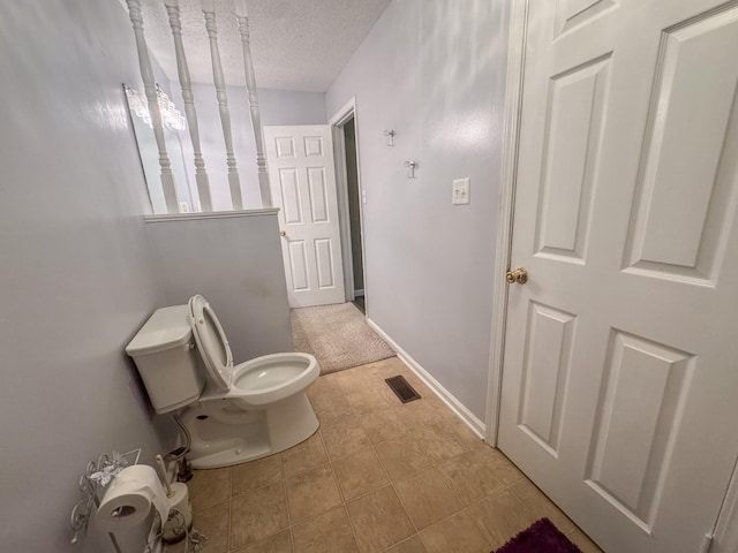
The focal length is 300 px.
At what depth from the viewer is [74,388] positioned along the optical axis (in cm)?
78

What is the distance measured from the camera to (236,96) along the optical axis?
3012 millimetres

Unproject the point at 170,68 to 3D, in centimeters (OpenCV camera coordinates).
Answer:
(-174, -182, 258)

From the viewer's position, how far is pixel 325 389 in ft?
6.45

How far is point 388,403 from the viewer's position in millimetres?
1804

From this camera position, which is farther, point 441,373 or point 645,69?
point 441,373

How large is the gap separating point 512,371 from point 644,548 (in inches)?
23.5

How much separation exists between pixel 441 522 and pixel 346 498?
386 millimetres

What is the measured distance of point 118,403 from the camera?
3.23ft

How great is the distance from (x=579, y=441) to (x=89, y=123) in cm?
206

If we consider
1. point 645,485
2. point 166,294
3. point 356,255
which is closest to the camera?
point 645,485

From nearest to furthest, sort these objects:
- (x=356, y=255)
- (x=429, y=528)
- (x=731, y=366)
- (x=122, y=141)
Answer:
(x=731, y=366)
(x=429, y=528)
(x=122, y=141)
(x=356, y=255)

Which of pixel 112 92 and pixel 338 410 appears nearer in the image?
pixel 112 92

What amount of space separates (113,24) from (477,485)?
2.73m

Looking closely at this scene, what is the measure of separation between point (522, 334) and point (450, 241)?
586mm

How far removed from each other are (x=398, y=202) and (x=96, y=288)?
1.62 m

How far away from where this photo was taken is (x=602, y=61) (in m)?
0.82

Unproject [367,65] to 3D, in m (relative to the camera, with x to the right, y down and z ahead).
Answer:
(-0.01, -1.57, 2.19)

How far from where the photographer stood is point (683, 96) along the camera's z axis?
0.68 m

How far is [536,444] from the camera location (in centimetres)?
121

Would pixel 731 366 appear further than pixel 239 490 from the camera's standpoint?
No

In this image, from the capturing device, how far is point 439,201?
5.18 feet

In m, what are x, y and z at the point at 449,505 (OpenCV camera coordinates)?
(0.32, 0.92, 1.19)
